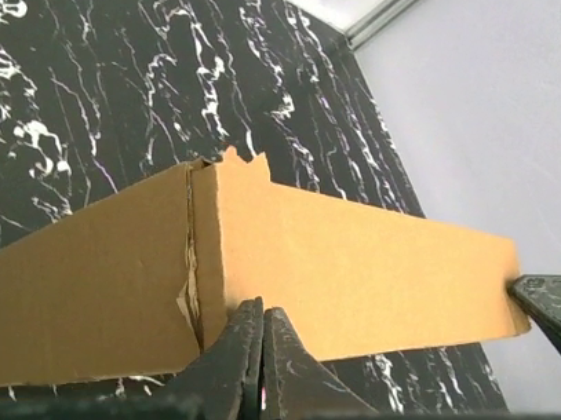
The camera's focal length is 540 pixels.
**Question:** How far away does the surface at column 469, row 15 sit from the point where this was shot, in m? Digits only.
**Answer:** 0.845

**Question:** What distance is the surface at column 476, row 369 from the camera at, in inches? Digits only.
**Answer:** 26.7

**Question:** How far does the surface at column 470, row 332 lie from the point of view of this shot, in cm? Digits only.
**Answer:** 26.3

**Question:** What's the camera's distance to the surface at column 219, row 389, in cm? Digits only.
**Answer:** 8.4

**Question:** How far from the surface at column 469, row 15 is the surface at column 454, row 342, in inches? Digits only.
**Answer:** 28.6

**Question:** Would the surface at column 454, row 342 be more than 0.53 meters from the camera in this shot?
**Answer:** no

